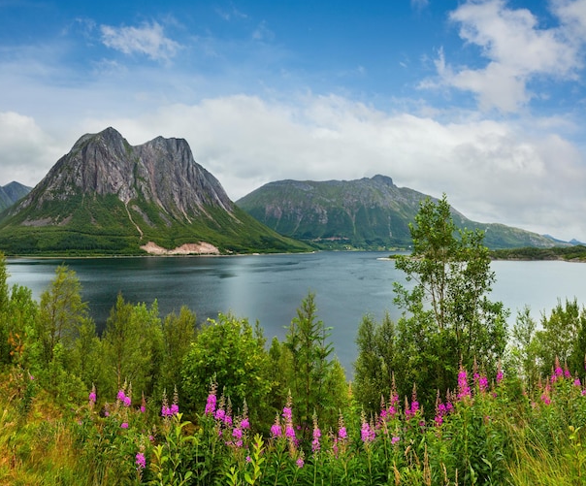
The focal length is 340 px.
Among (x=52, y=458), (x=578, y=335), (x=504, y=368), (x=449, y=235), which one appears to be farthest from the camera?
(x=578, y=335)

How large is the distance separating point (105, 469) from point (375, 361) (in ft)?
123

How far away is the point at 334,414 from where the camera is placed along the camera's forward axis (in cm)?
2693

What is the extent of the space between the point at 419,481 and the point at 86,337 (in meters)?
40.7

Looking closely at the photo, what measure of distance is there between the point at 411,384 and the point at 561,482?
18241 mm

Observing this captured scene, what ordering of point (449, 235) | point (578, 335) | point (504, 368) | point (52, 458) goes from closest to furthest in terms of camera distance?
point (52, 458) → point (504, 368) → point (449, 235) → point (578, 335)

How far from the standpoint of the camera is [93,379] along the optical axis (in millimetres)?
32841

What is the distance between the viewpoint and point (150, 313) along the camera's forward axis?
4887cm

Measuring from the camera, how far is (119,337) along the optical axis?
40996 mm

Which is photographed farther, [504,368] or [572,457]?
[504,368]

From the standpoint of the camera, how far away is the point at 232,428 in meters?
6.79

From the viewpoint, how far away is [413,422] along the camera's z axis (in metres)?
7.58

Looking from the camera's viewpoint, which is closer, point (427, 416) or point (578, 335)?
point (427, 416)

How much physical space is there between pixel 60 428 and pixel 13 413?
1.06 meters

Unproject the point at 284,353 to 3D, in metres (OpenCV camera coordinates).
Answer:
(-0.90, 12.36, 37.98)

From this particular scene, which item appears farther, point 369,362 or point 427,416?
point 369,362

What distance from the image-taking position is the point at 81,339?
122ft

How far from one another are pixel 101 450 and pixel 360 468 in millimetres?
5366

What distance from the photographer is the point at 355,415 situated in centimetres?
961

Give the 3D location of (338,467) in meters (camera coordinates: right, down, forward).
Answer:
(0.80, 3.96, 6.01)

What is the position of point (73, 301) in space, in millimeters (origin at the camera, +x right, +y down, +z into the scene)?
(-25645, 6853, 39803)

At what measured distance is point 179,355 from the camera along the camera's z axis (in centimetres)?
4029

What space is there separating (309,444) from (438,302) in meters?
14.6
